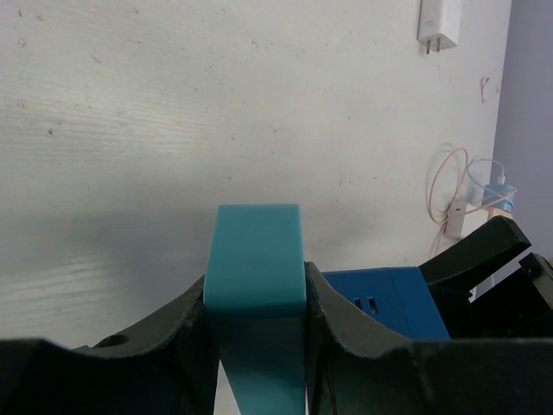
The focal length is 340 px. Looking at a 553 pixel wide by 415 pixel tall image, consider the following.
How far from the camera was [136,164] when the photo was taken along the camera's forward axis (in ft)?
0.710

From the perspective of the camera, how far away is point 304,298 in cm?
10.2

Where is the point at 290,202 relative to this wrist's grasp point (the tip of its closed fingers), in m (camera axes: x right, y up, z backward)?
(0.016, 0.031, -0.162)

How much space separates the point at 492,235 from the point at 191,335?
165 mm

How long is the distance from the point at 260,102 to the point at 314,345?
0.733 feet

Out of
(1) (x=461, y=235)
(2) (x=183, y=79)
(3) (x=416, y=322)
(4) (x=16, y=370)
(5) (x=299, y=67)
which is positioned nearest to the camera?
(4) (x=16, y=370)

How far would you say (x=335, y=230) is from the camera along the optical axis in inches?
14.09

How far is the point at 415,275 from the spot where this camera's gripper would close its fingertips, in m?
0.073

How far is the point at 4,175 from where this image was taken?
174 millimetres

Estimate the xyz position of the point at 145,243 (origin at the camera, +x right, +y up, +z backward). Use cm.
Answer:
(-9.2, -2.2, -22.7)

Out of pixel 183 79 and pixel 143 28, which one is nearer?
pixel 143 28

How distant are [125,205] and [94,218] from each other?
0.77 inches

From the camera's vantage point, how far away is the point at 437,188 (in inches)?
19.92

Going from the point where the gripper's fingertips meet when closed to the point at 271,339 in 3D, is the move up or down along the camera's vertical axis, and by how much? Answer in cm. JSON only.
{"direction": "down", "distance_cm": 1.8}

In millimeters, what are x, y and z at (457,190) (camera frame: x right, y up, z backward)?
(289, 32, -551)

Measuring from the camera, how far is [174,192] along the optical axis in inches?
9.28

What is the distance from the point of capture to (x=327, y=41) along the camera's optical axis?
0.316m

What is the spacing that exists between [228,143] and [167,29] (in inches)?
3.37

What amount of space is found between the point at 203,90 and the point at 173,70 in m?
0.024

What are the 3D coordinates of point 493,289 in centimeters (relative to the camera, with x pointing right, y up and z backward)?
(10.8, -4.0, -17.1)

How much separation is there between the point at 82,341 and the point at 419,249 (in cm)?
43.2

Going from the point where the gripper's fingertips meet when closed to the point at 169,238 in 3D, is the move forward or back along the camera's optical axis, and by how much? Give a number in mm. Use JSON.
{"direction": "forward", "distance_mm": 89}

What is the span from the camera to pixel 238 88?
0.850ft

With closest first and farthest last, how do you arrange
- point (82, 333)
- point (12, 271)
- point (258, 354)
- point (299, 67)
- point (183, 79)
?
1. point (258, 354)
2. point (12, 271)
3. point (82, 333)
4. point (183, 79)
5. point (299, 67)

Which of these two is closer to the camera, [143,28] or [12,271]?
[12,271]

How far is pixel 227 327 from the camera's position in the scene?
0.105 metres

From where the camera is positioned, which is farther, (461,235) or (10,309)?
(461,235)
